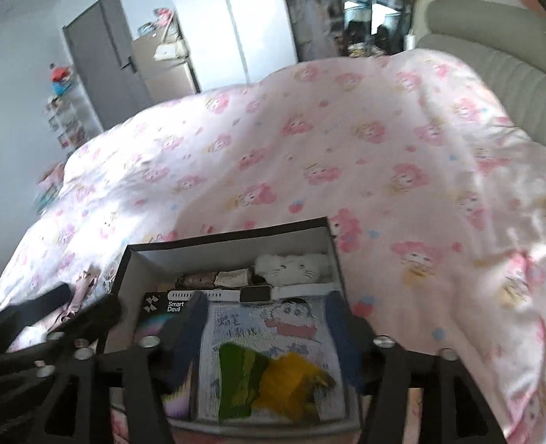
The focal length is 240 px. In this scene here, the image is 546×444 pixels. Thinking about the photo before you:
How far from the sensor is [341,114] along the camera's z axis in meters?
0.610

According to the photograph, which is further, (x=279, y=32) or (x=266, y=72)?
(x=266, y=72)

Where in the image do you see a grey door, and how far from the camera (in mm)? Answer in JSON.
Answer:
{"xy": [107, 58], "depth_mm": 1635}

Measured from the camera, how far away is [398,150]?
481 mm

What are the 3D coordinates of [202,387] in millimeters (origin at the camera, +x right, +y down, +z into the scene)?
(-85, 199, 228)

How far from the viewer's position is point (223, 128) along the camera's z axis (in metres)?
0.720

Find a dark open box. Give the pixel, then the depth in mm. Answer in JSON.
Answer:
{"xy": [227, 239], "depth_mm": 304}

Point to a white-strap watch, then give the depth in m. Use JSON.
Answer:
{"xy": [256, 294], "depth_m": 0.299}

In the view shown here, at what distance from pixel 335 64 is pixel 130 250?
0.795 meters

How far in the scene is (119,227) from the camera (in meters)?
0.476

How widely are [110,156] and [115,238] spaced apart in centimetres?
52.6

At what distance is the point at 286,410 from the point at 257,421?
5.0cm

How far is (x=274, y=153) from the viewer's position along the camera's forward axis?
586mm

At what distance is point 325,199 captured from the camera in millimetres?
449

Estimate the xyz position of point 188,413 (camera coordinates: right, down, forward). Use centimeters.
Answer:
(-10.1, 22.8, 20.2)

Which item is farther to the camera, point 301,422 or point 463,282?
point 463,282

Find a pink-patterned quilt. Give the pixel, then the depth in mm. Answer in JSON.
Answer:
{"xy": [346, 162], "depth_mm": 517}

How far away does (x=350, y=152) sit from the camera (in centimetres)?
53.6

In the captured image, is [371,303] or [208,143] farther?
[208,143]

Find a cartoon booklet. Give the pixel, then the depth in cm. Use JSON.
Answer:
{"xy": [238, 328], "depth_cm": 27.8}

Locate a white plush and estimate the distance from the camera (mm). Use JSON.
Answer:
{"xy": [292, 268], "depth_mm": 296}

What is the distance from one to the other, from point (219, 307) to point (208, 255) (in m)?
0.074

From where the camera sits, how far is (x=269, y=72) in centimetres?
156.0
